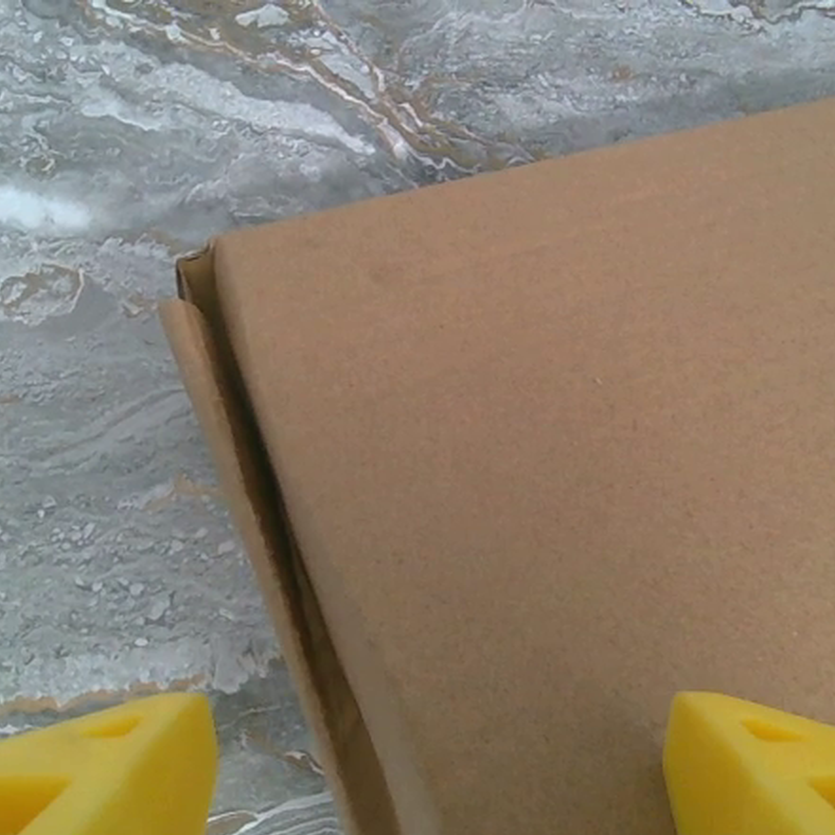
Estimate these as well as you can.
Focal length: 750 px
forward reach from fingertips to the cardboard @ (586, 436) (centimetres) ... 5
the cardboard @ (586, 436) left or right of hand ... right
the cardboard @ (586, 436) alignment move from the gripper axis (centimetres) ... right by 2 and up by 2
